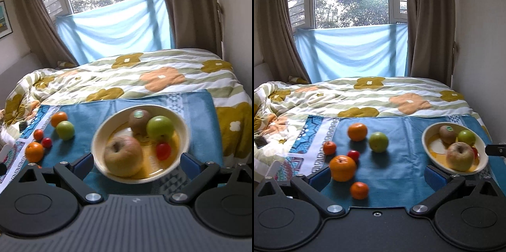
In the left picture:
please estimate depth for the bowl at pixel 98,136
Roughly is fine. -> Roughly 330 mm from the viewpoint.
Please report the distance between the lens and the kiwi at pixel 138,121. Roughly is fine. -> Roughly 317 mm.
What distance separates the small red tomato at pixel 163,150 from the camera? Roughly is fine. -> Maybe 264 mm.
The large russet apple at pixel 123,156 — depth? Roughly is fine. -> I'd say 230 mm.
